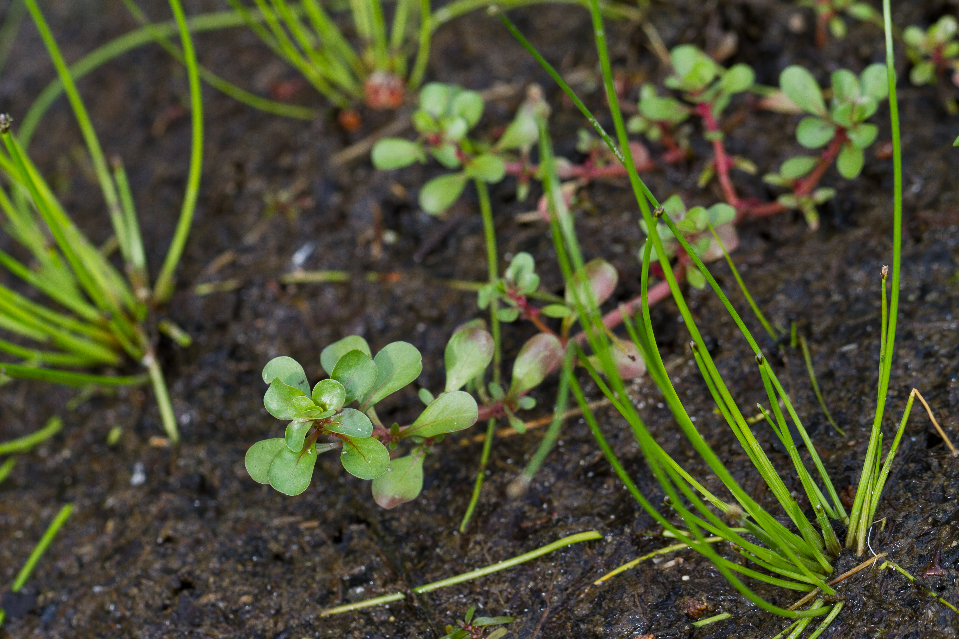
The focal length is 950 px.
Operator: From where this photo was taken, how far away is the green succulent leaf located at 445,416? Answer in centimeters. Answer in a sentence.
Robot: The depth at the green succulent leaf located at 445,416 is 10.8 cm.
Operator: Can you measure the green succulent leaf located at 445,416 to the pink-tinged leaf located at 535,362? Answer in centimeters. Answer in a sentence.
Robot: The real-world distance between the green succulent leaf located at 445,416 and the pink-tinged leaf located at 535,362 is approximately 1.5 cm.
Operator: Which would the camera see as farther away: pixel 38,415 or the pink-tinged leaf located at 535,362? Answer in a sentence.
Robot: Of pixel 38,415 and the pink-tinged leaf located at 535,362, the one with the larger depth is pixel 38,415.
Operator: Now find how far the red plant stem located at 719,154 is from the slender green stem located at 497,340. Answer in centimeters. Answer in a sentence.
Robot: As the crow flies, the slender green stem located at 497,340 to the red plant stem located at 719,154 is 4.2 cm.
Operator: Is the plant rosette located at 353,422 in excess of 6 cm from the lens? True or false?
Robot: true
Operator: Distance between pixel 313,212 and the plant rosette located at 353,422 please
Answer in centimeters. Answer in a sentence.
Robot: The estimated distance from the plant rosette located at 353,422 to pixel 313,212 is 6.0 cm.
Operator: Not the pixel distance, the real one: how far is pixel 38,415 from pixel 152,189? Answer in centimeters. Tell me briefly.
Robot: The straight-line distance between pixel 38,415 and pixel 152,189 is 4.6 cm.
